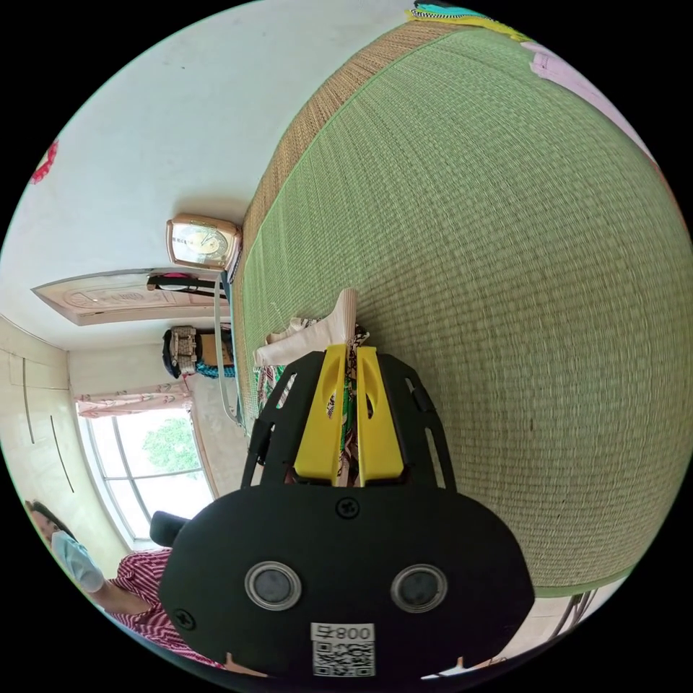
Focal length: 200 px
Question: Find the depth of point [521, 350].
Answer: Around 125 mm.

Question: How far is point [435, 380] from me, looking through this camera?
Answer: Estimated at 188 mm.

Question: From the camera, how far is point [177, 382]?
Answer: Approximately 2561 mm.

Question: Judge whether point [416, 227] lies more than 100 mm away from the camera. Yes or no?
Answer: Yes

Question: How far into the scene is point [302, 258], counting from the camera?
Answer: That's 390 mm.

Question: From the camera, how far is point [504, 484]?
Answer: 128 mm from the camera.

Question: What's the depth to point [483, 481]?
Answer: It's 144 mm away.

